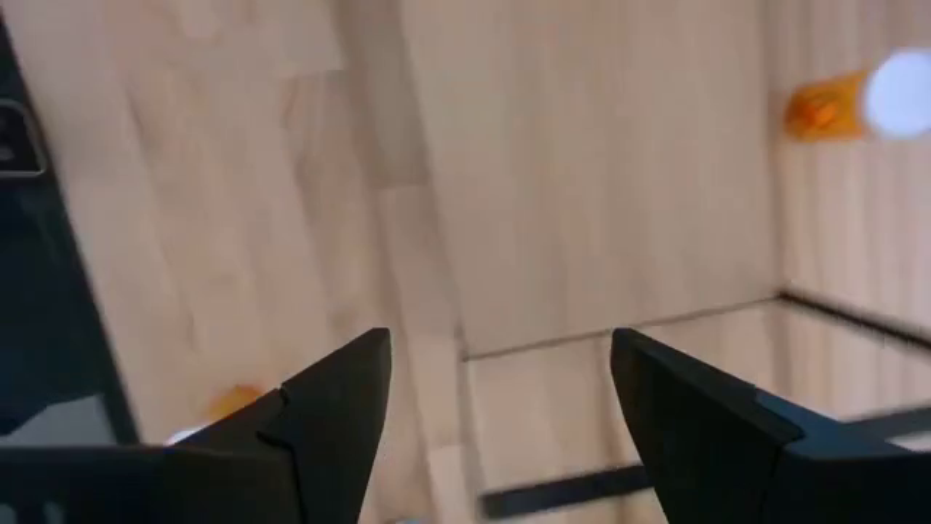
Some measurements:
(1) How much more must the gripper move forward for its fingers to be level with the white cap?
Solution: Around 171 millimeters to go.
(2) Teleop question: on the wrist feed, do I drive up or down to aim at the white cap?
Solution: Up in the wrist-cam view.
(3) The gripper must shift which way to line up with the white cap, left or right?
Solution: Right, that's it.
